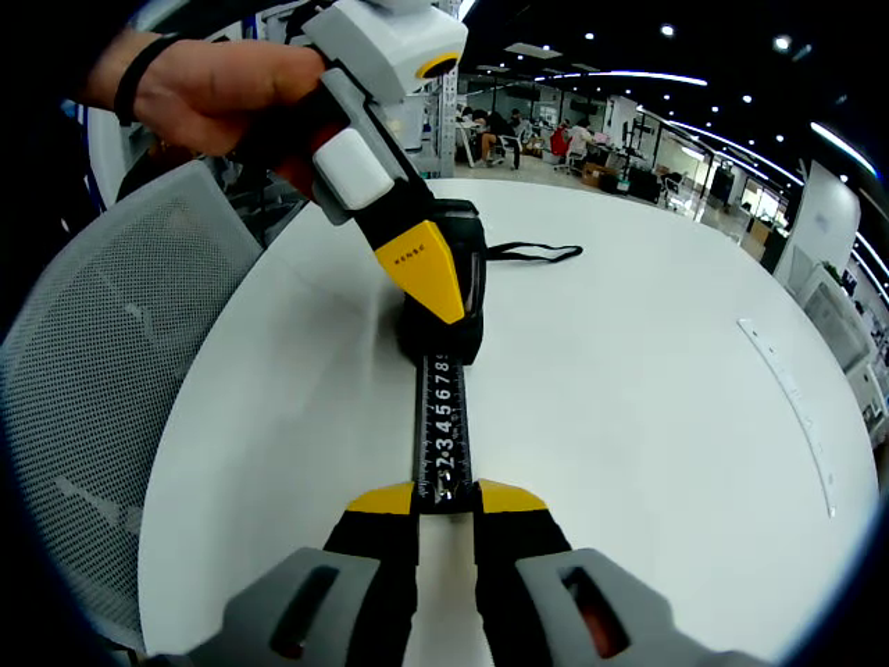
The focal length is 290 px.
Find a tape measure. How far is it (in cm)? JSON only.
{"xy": [442, 468], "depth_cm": 11.8}
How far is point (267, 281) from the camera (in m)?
0.25
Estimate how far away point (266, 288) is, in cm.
24.4
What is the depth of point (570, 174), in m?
3.86
